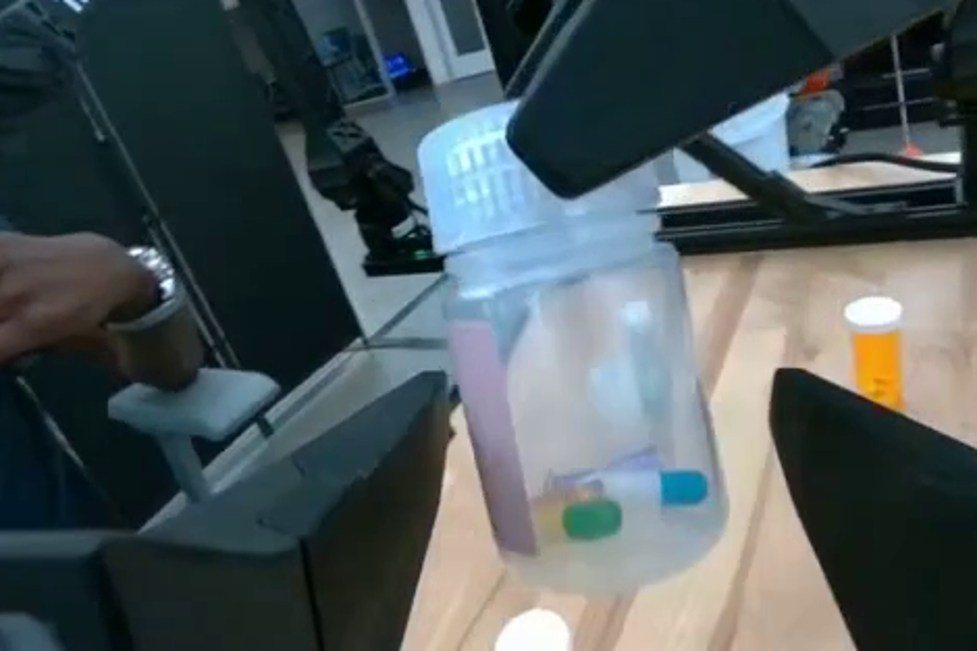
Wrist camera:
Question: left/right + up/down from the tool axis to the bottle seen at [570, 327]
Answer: Left: 0.007 m; up: 0.022 m.

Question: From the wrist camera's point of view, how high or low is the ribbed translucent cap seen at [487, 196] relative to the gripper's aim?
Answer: Up: 0.036 m.

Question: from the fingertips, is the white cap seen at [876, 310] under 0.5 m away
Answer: Yep.

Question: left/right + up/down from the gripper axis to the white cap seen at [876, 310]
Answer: Right: 0.161 m; down: 0.081 m.

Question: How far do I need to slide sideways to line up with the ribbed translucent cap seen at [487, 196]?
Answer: Left: 0.017 m.

